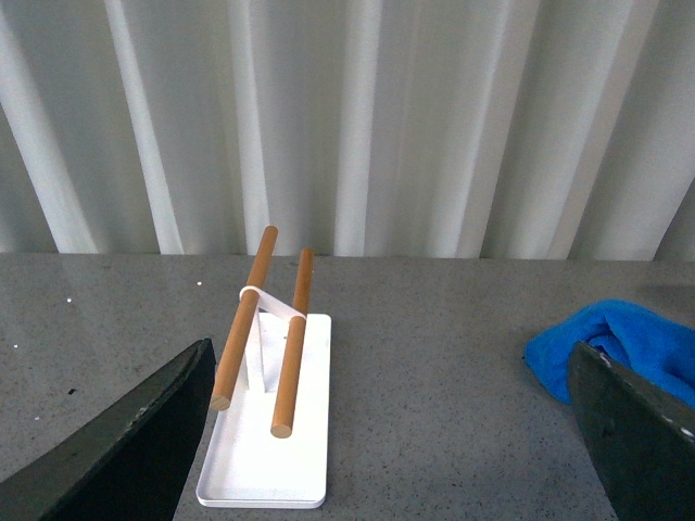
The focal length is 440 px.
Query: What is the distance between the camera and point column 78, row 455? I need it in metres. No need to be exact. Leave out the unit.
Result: 0.06
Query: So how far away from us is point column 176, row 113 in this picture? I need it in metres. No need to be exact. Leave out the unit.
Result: 0.58
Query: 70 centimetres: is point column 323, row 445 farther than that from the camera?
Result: no
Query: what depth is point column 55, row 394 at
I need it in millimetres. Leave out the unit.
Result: 444
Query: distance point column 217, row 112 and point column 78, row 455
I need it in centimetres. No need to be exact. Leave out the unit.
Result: 62
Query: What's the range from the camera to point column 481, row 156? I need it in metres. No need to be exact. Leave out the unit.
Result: 0.62
